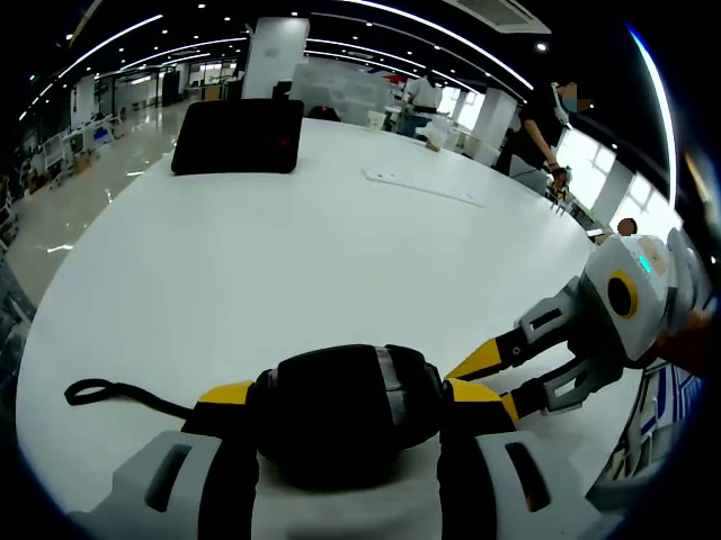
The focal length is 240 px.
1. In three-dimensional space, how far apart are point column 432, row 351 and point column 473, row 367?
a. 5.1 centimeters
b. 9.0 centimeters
a. 5.1 centimeters
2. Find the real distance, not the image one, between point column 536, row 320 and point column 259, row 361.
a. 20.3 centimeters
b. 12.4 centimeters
a. 20.3 centimeters
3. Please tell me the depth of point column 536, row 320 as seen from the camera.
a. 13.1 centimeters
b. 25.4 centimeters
a. 13.1 centimeters
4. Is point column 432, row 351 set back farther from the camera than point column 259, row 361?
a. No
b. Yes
b. Yes
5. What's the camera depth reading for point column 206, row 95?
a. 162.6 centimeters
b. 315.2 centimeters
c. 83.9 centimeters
b. 315.2 centimeters
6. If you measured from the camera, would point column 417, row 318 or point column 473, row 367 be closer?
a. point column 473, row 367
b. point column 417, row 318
a. point column 473, row 367
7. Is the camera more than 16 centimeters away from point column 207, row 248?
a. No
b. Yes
b. Yes
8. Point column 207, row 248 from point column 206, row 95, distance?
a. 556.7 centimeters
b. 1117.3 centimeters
a. 556.7 centimeters
